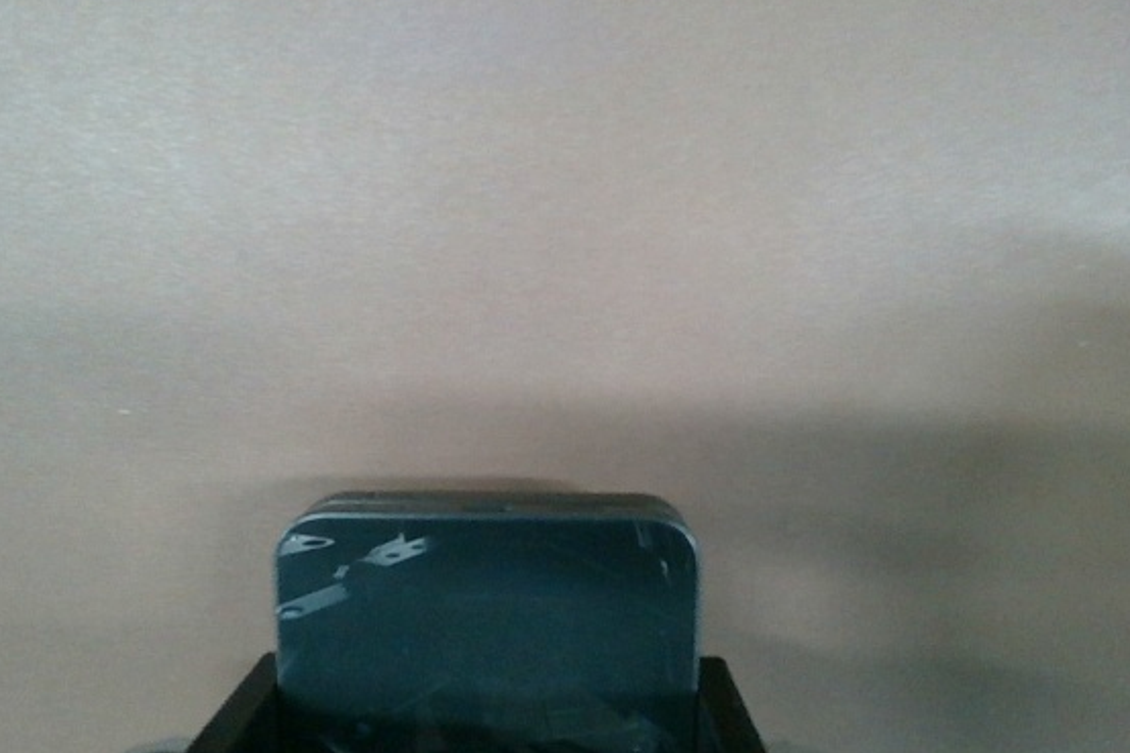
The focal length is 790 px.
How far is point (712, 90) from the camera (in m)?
0.162
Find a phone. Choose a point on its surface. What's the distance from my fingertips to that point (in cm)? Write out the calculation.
Where the fingertips would meet: at (499, 688), depth: about 16.4 cm
Phone: at (490, 647), depth: about 13.8 cm
Forward = object depth - fingertip depth = 13.8 - 16.4 = -2.6 cm
Right of the fingertips: about 0.0 cm
Down from the fingertips: about -1.7 cm
Total distance = sqrt(forward^2 + right^2 + down^2) = sqrt((-2.6)^2 + 0.0^2 + (-1.7)^2) = 3.1 cm
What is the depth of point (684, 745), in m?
0.139
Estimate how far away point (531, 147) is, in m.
0.162
